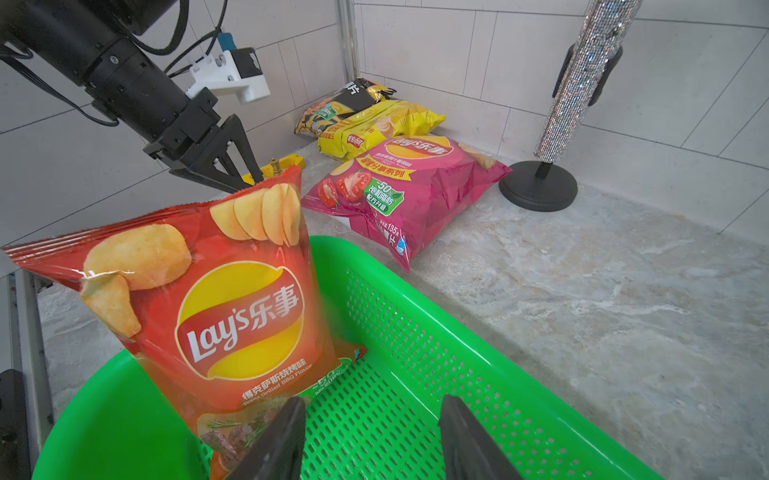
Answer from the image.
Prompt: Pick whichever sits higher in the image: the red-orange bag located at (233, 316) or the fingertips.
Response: the red-orange bag located at (233, 316)

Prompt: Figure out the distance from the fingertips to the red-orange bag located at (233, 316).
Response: around 0.131 m

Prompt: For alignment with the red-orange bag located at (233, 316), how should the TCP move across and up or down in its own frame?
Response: left 0.096 m; down 0.029 m

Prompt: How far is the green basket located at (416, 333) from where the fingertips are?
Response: around 0.135 m

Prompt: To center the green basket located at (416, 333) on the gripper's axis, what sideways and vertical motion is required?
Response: right 0.035 m; down 0.068 m

